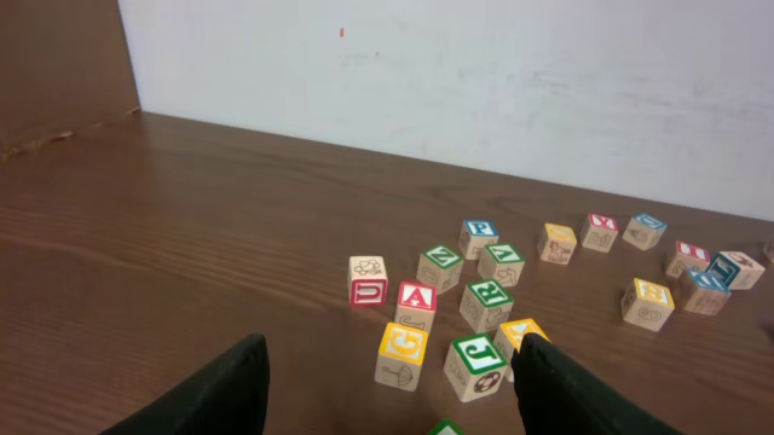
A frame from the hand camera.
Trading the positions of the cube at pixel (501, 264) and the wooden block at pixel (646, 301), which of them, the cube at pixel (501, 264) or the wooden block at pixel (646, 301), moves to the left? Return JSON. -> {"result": "the wooden block"}
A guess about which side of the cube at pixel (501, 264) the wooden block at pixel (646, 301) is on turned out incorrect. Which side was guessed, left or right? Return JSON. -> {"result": "left"}
